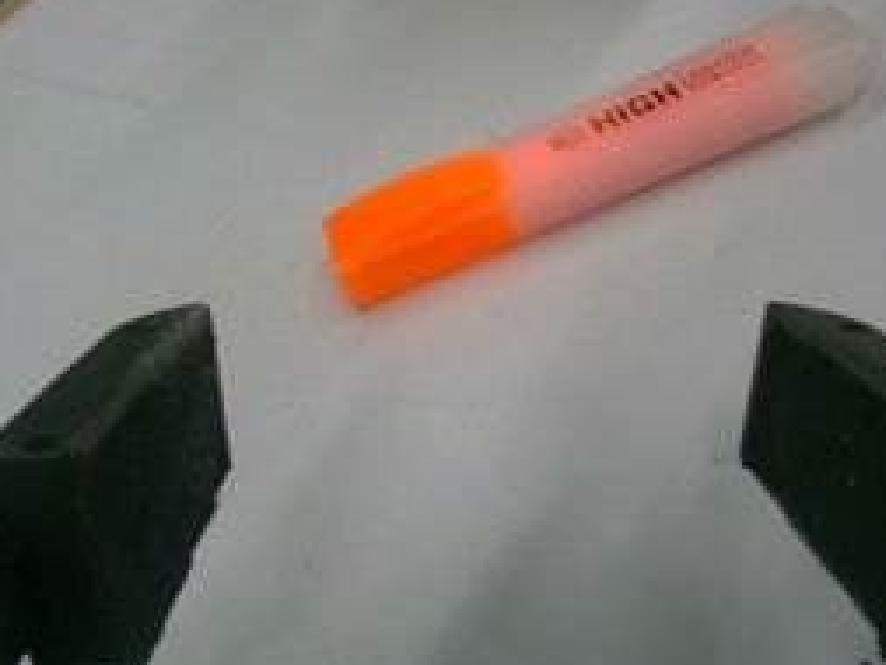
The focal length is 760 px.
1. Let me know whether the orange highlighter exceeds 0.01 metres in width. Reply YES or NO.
YES
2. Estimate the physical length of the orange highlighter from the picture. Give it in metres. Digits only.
0.120
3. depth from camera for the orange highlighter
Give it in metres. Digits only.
0.159
